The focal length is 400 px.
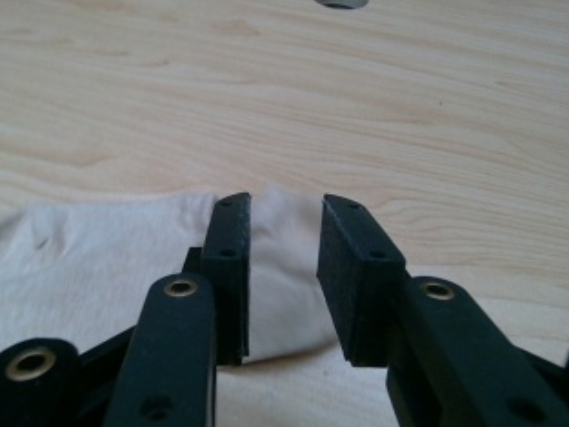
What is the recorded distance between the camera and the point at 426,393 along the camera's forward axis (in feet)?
0.212

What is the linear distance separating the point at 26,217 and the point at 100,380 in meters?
0.154

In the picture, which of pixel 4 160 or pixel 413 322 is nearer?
pixel 413 322

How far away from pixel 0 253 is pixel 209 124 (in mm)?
127

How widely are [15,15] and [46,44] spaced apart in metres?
0.058

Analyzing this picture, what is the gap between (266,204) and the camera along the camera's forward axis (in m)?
0.198

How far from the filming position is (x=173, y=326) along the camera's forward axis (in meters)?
0.061

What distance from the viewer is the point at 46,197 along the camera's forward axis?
0.190 meters

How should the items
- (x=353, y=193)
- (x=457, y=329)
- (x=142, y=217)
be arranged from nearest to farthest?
(x=457, y=329) < (x=142, y=217) < (x=353, y=193)

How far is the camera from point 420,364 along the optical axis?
6.5cm

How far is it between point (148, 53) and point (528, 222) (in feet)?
0.849

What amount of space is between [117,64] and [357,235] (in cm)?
24.8

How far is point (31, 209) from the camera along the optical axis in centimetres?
18.4

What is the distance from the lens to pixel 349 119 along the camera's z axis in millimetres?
245

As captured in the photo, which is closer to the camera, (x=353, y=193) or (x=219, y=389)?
(x=219, y=389)

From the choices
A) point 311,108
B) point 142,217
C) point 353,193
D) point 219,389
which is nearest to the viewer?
point 219,389

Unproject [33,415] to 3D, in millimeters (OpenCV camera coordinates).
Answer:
(-32, 25, 47)

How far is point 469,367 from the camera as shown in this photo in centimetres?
5.5

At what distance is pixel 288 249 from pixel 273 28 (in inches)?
8.07

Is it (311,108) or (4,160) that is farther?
(311,108)

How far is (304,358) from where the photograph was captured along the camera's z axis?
15.2 centimetres

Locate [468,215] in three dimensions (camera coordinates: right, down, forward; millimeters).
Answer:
(91, 1, 205)

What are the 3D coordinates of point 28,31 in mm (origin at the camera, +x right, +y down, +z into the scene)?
(-195, -139, 285)
